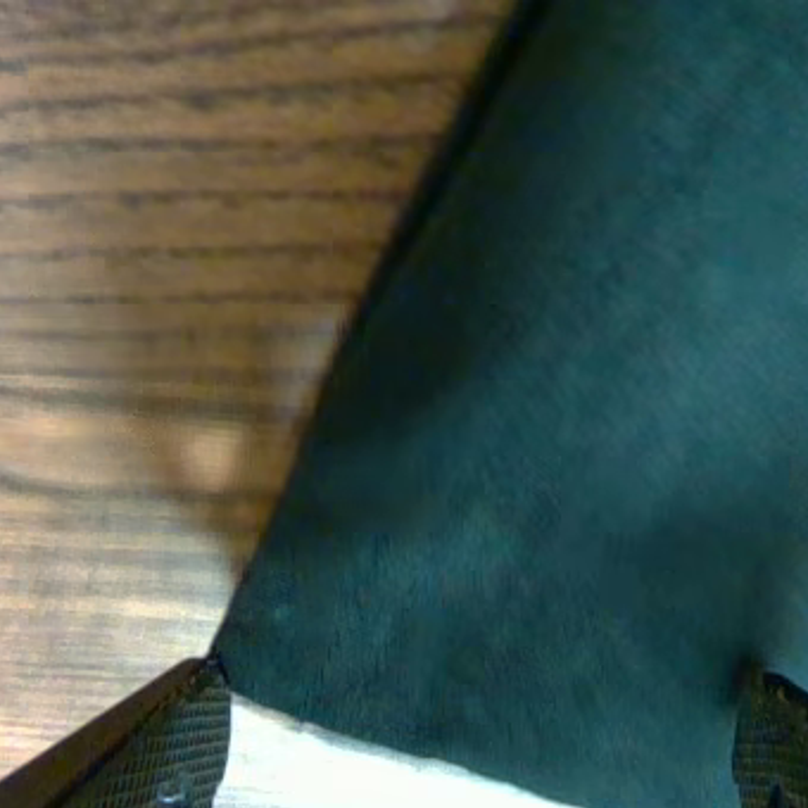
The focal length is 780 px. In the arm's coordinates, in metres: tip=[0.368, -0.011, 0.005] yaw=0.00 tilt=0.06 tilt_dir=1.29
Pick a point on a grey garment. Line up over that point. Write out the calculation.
Grey garment: at (783, 402)
Going straight down, the gripper lands at: (480, 650)
Offset right in the picture ≈ 0.036 m
Offset up in the picture ≈ 0.036 m
Picture right, in the arm's axes = (cos(yaw), sin(yaw)) = (cos(0.00), sin(0.00)) = (1.000, 0.000)
Picture up, in the arm's axes = (-sin(yaw), cos(yaw)) = (0.000, 1.000)
Move = offset right × picture right + offset up × picture up = 0.036 × (1.000, 0.000) + 0.036 × (0.000, 1.000) = (0.036, 0.036) m
New position = tip + move = (0.368, -0.011) + (0.036, 0.036) = (0.404, 0.025) m
Length of the move = √(0.036² + 0.036²) = 0.051 m
Lined up already (within 0.02 m)? 0.051 ≥ 0.02, so no
